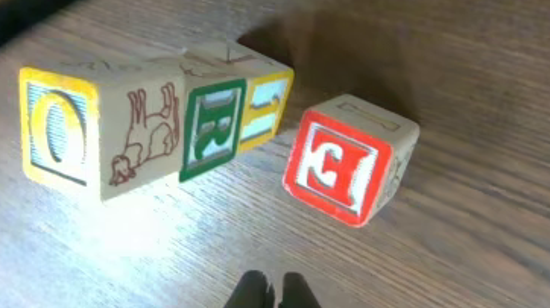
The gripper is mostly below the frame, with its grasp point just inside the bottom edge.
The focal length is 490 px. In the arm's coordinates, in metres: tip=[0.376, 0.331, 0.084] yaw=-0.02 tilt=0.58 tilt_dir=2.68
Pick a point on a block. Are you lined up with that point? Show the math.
Block: pixel (357, 138)
Going straight down, the gripper lands at: (375, 199)
Offset right in the image ≈ -0.006 m
Offset up in the image ≈ 0.018 m
Image right, in the arm's axes = (cos(yaw), sin(yaw)) = (cos(-0.02), sin(-0.02)) = (1.000, -0.020)
Image up, in the arm's axes = (-sin(yaw), cos(yaw)) = (0.020, 1.000)
Move = offset right × image right + offset up × image up = -0.006 × (1.000, -0.020) + 0.018 × (0.020, 1.000) = (-0.006, 0.018) m
Target = tip + move = (0.376, 0.331) + (-0.006, 0.018) = (0.370, 0.349) m
Length of the move = √((-0.006)² + 0.018²) = 0.019 m
Lined up (within 0.02 m)? 0.019 < 0.02, so yes
